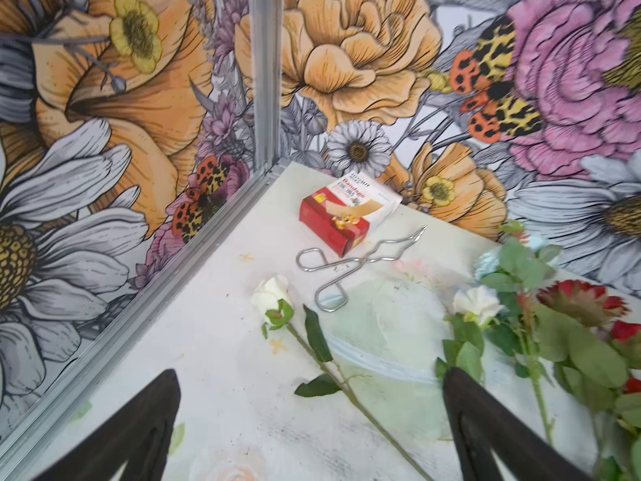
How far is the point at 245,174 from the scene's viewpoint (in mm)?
531

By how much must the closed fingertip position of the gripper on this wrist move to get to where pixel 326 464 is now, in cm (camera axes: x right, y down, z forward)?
(0.8, 16.5, 18.3)

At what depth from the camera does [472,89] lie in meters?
0.385

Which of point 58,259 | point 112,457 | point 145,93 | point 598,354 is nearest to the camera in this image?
point 112,457

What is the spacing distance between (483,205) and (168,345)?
539mm

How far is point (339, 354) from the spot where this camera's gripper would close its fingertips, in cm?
26.6

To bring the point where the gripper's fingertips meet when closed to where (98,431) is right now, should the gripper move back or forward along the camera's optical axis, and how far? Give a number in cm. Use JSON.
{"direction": "back", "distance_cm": 2.8}

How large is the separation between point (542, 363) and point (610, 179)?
267mm

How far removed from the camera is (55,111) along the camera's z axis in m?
0.208

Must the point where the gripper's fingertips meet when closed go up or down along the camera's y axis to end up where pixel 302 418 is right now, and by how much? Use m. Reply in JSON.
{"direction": "down", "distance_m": 0.134}

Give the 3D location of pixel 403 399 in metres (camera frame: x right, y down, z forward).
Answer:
(0.097, 0.175, 0.326)

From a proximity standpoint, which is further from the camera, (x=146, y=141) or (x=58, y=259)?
(x=146, y=141)

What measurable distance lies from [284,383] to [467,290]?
258mm

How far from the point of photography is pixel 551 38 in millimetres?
323

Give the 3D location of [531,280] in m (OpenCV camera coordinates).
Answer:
(0.304, 0.053, 0.397)

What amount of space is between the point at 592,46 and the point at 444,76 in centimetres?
15.6

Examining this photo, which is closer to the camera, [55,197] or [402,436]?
[55,197]

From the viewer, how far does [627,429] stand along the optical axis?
314 millimetres

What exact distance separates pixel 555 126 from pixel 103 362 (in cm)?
64.8

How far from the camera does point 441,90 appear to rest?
39.9 centimetres

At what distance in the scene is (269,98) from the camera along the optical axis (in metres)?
0.478

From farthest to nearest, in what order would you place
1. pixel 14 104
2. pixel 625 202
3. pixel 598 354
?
pixel 625 202
pixel 598 354
pixel 14 104

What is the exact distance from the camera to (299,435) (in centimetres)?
29.1

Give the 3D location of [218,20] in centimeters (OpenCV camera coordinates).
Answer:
(-12.9, -26.1, 33.1)

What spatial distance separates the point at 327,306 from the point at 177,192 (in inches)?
10.18

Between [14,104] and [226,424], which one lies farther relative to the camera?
[226,424]

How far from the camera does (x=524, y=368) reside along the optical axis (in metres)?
0.349
